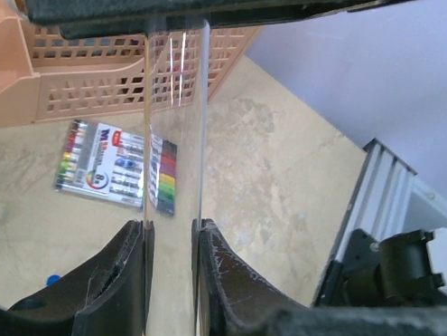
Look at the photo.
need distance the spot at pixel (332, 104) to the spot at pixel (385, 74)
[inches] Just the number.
4.2
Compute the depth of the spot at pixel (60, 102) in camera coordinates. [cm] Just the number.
43.6
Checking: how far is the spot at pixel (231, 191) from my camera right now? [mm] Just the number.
536
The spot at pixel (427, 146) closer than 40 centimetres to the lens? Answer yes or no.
no
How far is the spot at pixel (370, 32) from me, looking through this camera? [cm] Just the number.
60.2
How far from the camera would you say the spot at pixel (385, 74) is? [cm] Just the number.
63.3
